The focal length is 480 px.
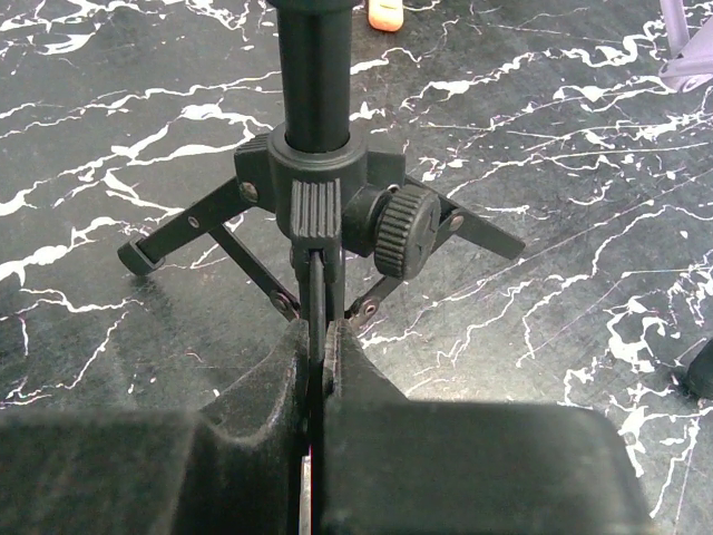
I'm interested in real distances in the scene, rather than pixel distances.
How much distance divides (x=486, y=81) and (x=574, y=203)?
10.6 centimetres

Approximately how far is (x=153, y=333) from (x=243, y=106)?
142mm

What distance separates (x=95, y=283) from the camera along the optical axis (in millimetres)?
204

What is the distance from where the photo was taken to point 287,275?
0.23m

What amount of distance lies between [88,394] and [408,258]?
0.455 feet

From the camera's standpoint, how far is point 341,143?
112 millimetres

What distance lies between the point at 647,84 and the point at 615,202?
0.457 ft

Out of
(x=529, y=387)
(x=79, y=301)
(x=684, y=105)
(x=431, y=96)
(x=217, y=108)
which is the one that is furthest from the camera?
(x=684, y=105)

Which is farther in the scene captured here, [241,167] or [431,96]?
[431,96]

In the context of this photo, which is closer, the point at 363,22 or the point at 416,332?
the point at 416,332

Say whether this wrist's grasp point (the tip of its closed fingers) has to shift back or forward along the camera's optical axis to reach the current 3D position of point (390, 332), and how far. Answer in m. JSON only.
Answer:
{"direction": "forward", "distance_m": 0.072}

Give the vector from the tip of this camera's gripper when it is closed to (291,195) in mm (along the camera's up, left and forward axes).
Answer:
(36, 4, -37)

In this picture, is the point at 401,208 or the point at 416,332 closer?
the point at 401,208

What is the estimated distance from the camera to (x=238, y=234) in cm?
23.1

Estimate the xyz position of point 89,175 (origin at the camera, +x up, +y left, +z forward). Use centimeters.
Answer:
(4.4, 12.9, 23.0)

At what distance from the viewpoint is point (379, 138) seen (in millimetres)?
282

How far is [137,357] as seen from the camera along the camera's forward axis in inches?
7.57

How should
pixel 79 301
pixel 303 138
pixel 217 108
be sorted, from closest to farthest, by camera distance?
pixel 303 138 → pixel 79 301 → pixel 217 108

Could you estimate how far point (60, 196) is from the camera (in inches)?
8.69

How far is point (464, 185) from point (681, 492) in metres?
0.18

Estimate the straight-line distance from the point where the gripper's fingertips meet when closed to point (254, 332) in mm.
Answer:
68

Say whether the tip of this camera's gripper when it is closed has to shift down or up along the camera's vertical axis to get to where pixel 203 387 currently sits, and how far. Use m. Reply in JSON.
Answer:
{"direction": "down", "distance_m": 0.029}

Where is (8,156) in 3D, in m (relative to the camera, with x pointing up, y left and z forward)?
(0.053, 0.167, 0.226)

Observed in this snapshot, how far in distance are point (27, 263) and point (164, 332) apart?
67 millimetres

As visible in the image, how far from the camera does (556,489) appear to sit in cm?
3.0

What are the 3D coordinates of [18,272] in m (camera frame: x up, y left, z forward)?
(-0.002, 0.143, 0.199)

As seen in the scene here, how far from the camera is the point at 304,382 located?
103mm
